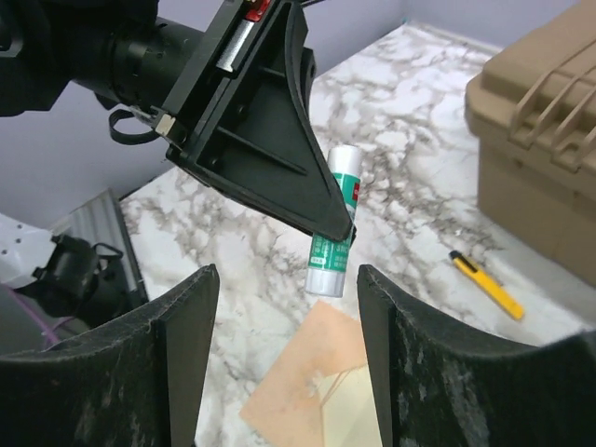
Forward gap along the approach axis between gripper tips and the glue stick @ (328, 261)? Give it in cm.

1.8 cm along the approach axis.

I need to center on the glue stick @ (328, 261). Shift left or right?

I'd say right.

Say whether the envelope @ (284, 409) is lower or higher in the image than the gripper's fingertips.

In the image, the envelope @ (284, 409) appears lower than the gripper's fingertips.

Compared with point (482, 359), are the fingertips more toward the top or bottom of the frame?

The fingertips are nearer the top of the frame than point (482, 359).

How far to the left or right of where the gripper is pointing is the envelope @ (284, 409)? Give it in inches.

Close to 0.5 in to the left.

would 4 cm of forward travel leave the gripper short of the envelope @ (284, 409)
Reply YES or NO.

NO

